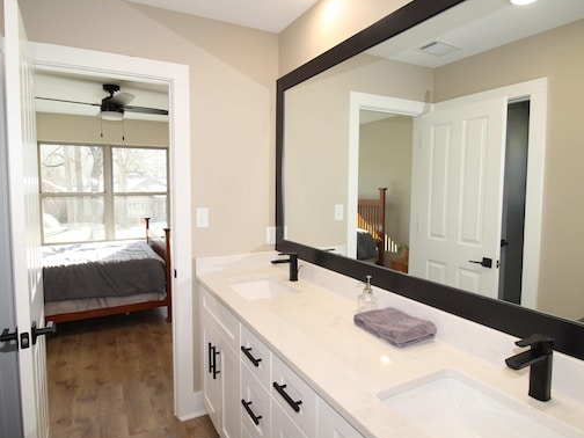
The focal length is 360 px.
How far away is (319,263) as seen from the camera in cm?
209

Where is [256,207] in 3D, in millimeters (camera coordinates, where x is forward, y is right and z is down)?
(2393, -236, -72)

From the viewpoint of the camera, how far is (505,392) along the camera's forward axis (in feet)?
3.22

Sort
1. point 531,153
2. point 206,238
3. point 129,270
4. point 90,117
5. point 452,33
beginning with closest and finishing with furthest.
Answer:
point 531,153
point 452,33
point 206,238
point 129,270
point 90,117

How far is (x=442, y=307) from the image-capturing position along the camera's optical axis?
4.41 feet

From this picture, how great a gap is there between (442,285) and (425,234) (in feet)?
0.75

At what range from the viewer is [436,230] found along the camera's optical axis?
1466 mm

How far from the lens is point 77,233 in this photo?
5.78 m

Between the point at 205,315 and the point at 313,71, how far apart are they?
1519 mm

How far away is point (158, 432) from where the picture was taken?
211 centimetres

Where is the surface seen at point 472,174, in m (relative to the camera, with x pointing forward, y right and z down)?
(1.30, 0.63, -0.16)

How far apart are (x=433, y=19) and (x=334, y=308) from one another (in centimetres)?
122

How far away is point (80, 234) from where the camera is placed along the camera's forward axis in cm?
580

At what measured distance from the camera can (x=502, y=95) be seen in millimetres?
1182

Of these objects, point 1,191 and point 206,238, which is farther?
point 206,238

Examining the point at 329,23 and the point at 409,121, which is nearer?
the point at 409,121

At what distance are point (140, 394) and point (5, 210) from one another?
5.25ft

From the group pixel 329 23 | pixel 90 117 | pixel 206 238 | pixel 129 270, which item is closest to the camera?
pixel 329 23

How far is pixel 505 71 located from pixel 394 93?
0.50m

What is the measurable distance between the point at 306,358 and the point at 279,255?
1299mm

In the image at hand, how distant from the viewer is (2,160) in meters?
1.52

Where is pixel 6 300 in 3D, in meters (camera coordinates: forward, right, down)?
(1.57, -1.27, 0.36)

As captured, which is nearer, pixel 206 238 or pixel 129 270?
pixel 206 238
